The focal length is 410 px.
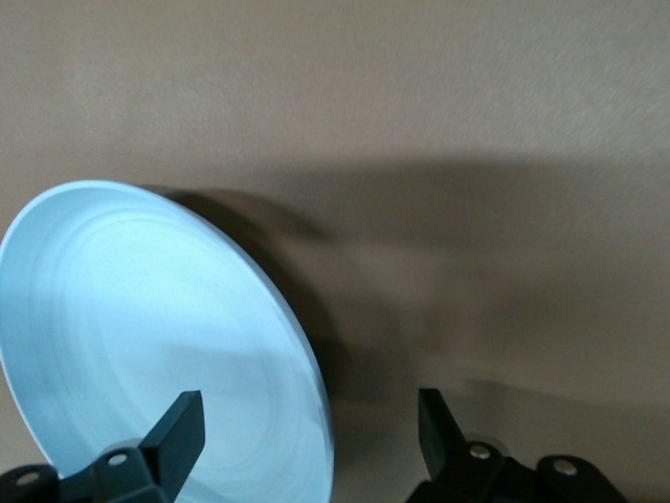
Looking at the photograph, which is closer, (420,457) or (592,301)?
(592,301)

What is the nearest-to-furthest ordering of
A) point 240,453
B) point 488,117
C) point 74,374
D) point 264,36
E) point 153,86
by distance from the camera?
point 488,117, point 264,36, point 153,86, point 240,453, point 74,374

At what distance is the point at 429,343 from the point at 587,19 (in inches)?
4.62

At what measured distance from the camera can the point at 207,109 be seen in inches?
6.72

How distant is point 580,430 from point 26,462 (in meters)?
0.34

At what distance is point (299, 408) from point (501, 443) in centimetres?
8.4

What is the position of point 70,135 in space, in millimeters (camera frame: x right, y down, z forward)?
(-135, -59, 203)

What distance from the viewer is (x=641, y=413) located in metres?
0.14

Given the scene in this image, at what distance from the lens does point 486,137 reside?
5.29 inches

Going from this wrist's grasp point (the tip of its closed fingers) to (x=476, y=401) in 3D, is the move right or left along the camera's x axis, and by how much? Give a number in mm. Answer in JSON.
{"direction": "right", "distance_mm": 65}

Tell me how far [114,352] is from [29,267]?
0.06 meters

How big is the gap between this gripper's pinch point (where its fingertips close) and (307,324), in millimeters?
32

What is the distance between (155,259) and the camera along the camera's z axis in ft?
0.63

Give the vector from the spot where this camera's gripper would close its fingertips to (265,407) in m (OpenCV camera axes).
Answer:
(-0.023, 0.013, 0.026)

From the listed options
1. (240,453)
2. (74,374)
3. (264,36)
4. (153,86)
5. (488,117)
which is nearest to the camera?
(488,117)

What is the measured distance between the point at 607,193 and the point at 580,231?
0.01m

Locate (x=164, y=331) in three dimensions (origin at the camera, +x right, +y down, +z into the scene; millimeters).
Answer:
(-87, 40, 203)

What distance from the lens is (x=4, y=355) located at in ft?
0.72

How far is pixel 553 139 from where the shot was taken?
5.01 inches

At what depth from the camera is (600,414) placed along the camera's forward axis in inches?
5.54

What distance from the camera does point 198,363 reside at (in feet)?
0.66

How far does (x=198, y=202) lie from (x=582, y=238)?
15.4cm

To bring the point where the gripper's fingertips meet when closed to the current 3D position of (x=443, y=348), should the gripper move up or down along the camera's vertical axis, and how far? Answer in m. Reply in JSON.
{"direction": "up", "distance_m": 0.023}

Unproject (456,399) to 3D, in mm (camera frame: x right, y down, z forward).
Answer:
(47, 58, 160)

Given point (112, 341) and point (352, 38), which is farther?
point (112, 341)

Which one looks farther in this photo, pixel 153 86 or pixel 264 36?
pixel 153 86

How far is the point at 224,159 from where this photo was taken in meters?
0.17
